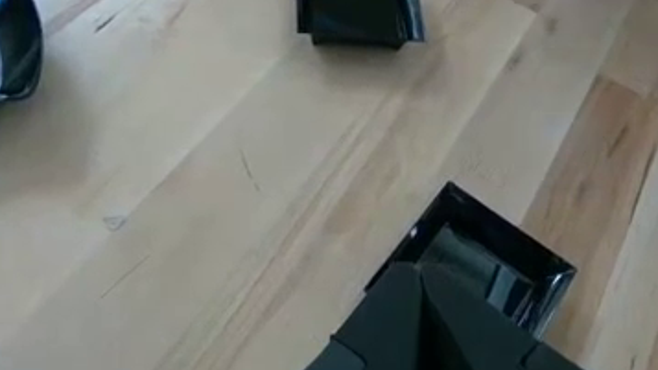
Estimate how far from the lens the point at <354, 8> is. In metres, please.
The point at <354, 8> has a depth from the camera of 0.304 metres.
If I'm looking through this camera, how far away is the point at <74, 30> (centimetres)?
The point at <74, 30> has a depth from the camera of 28.2 centimetres.
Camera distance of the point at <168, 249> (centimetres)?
The point at <168, 249> has a depth from the camera of 23.2 centimetres.
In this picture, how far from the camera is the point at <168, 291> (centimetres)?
The depth of the point at <168, 291> is 22.3 centimetres.
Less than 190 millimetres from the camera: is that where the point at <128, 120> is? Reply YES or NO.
NO
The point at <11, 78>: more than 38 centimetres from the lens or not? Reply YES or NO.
NO
